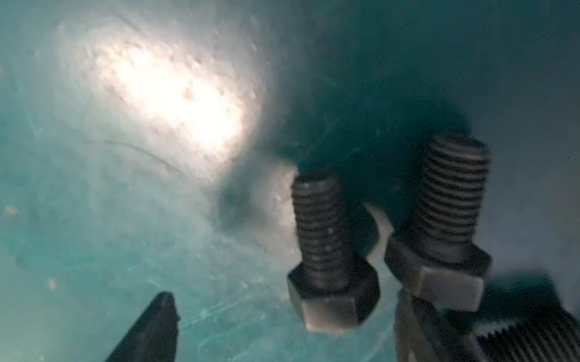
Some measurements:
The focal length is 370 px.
**Which of pixel (x=416, y=262) or pixel (x=18, y=172) is the shorter distance from the camera? Use a full sentence.**
In the depth comparison of pixel (x=416, y=262) and pixel (x=18, y=172), the closer one is pixel (x=416, y=262).

**Can you tell how far pixel (x=0, y=191) is from the camera, in inches? Use a full sentence.**
The estimated depth of pixel (x=0, y=191) from the camera is 4.8 inches.

**quick q: pixel (x=172, y=265) farther from cam than pixel (x=432, y=171)? Answer yes or no.**
Yes

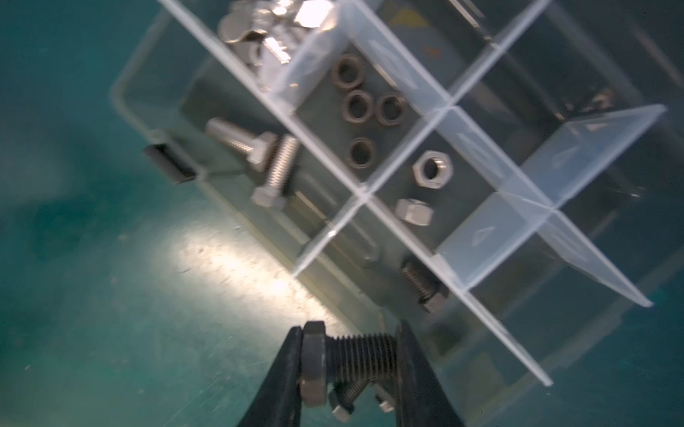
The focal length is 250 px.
**Can you tell how far pixel (x=548, y=124) is from the camera, in inches? Use a full sentence.**
The estimated depth of pixel (x=548, y=124) from the camera is 6.8 inches.

